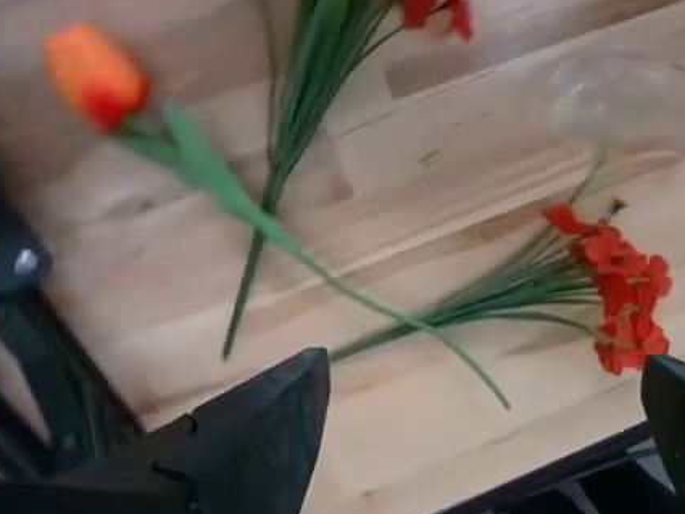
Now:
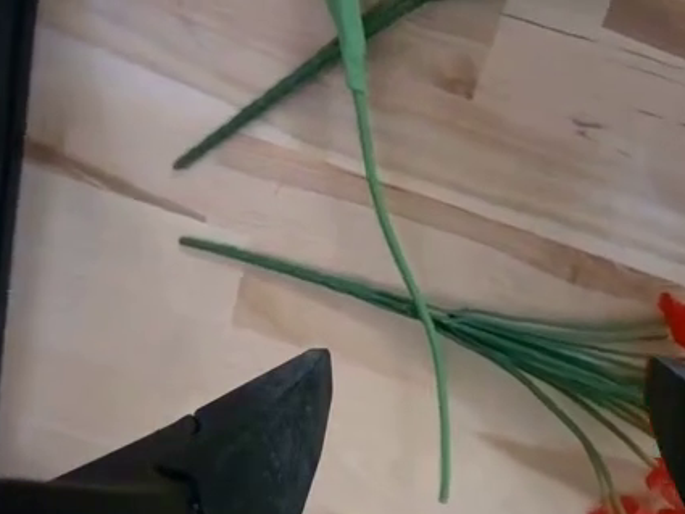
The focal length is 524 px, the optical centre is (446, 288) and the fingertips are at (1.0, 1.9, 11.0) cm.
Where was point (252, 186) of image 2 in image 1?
[275, 333]
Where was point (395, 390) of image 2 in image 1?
[440, 370]
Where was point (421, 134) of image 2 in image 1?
[343, 235]
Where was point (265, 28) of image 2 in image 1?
[212, 251]
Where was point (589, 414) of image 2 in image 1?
[548, 304]
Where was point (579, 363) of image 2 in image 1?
[523, 284]
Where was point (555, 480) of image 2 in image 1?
[562, 346]
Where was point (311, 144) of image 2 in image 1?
[287, 287]
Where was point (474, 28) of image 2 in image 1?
[324, 159]
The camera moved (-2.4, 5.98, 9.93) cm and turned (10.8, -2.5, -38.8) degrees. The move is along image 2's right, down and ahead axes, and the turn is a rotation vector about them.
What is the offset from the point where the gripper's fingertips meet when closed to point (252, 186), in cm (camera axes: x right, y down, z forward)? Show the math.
In image 1: (275, 333)
Lens distortion: small
Corrected for the turn = (275, 333) rotated by (-10.8, 2.5, 38.8) degrees = (274, 315)
Shift in y = 315 - 186 = 129 px
Pixels from centre = 315 - 288 = 27 px
Depth = (focal length · move down - pixels from centre · move ahead) / shift = (524 · 5.98 - 27 · 9.93) / 129 = (3133.52 - 268.11) / 129 = 2865.41 / 129 = 22.2 cm
Right of the camera = (x - centre x) · depth / focal length = (252 - 446) · 22.2 / 524 = -8.2 cm
Down from the camera = (y - centre y) · depth / focal length = (186 - 288) · 22.2 / 524 = -4.3 cm
From the fingertips = (right, down, depth) - fingertips = (-8.2, -4.3, 22.2) - (1.0, 1.9, 11.0) = (-9.2, -6.2, 11.2) cm
Is that point where the fingertips would close? no
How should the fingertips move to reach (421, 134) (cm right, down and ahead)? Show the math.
In image 1: (343, 235)
Lens distortion: small
Corrected for the turn = (343, 235) rotated by (-10.8, 2.5, 38.8) degrees = (389, 282)
Shift in y = 282 - 134 = 148 px
Pixels from centre = 282 - 288 = -6 px
Depth = (focal length · move down - pixels from centre · move ahead) / shift = (524 · 5.98 - (-6) · 9.93) / 148 = (3133.52 - (-59.58)) / 148 = 3193.1 / 148 = 21.6 cm
Right of the camera = (x - centre x) · depth / focal length = (421 - 446) · 21.6 / 524 = -1.0 cm
Down from the camera = (y - centre y) · depth / focal length = (134 - 288) · 21.6 / 524 = -6.3 cm
From the fingertips = (right, down, depth) - fingertips = (-1.0, -6.3, 21.6) - (1.0, 1.9, 11.0) = (-2.0, -8.2, 10.6) cm
Is that point where the fingertips would close? no
